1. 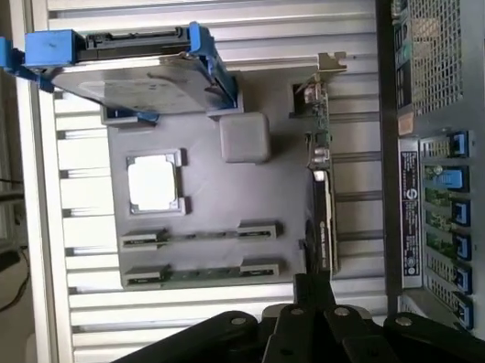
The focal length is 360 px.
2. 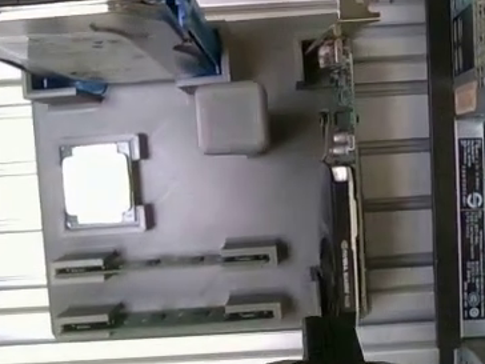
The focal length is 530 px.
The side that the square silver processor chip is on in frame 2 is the left.
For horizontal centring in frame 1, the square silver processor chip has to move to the right.
